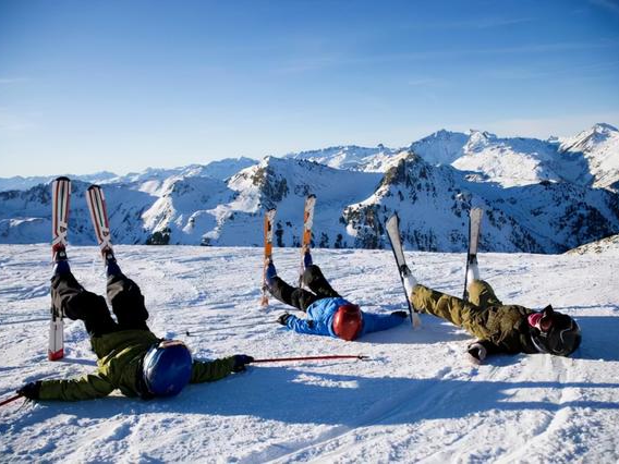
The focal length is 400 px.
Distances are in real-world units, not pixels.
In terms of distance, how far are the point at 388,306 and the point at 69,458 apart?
5.90 metres

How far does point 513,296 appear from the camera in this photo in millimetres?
8346

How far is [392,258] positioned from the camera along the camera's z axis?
552 inches

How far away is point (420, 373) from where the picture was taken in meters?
4.75

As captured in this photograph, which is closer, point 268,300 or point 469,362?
point 469,362

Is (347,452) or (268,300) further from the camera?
(268,300)

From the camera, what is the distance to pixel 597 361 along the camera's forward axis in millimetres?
4670

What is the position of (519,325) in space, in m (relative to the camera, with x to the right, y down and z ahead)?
(2.51, 1.12, 4.87)

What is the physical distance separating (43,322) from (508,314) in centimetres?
780

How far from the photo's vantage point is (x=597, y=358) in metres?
4.74

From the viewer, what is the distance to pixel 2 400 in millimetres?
4286

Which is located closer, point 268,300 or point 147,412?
point 147,412

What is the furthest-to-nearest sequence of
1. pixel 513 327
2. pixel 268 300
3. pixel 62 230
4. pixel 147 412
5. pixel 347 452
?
pixel 268 300 > pixel 62 230 > pixel 513 327 > pixel 147 412 > pixel 347 452

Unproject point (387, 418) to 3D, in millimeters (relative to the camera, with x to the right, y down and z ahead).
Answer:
(738, 1775, 3835)

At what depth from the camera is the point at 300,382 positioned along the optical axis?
184 inches

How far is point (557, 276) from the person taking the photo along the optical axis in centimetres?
1001

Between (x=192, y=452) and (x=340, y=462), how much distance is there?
124cm

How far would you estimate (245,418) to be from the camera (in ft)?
12.8

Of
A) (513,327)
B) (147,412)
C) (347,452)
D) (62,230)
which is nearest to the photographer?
(347,452)

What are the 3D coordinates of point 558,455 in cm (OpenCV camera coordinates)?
(190, 172, 311)

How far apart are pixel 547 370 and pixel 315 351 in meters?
2.82

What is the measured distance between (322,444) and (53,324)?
4.25m

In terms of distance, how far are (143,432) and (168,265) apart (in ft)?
33.6
